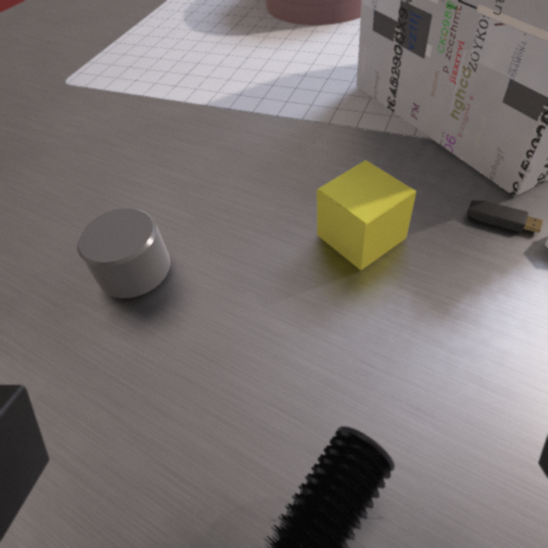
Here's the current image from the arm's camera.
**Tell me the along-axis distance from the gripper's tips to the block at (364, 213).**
Roughly 11.4 cm

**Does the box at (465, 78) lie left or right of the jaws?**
Right

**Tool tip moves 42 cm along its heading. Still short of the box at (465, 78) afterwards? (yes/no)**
No

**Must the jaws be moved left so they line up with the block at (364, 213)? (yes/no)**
No

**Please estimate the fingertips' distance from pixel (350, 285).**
Roughly 12.1 cm

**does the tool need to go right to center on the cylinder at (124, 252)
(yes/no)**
No

